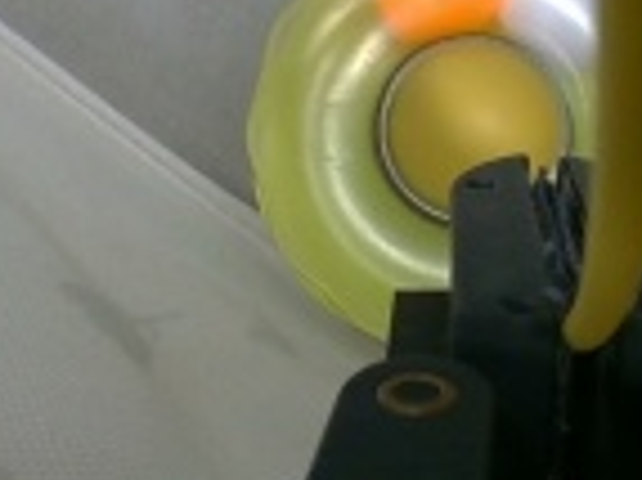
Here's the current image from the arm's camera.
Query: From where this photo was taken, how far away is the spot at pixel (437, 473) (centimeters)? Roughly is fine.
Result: 7 centimeters
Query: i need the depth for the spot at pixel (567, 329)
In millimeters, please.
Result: 83 millimeters
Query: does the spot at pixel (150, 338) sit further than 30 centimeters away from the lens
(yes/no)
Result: no
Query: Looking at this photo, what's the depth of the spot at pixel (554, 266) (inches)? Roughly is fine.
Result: 4 inches
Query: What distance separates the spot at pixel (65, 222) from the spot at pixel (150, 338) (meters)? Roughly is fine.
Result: 0.04 meters
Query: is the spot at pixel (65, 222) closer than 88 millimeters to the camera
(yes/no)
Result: no
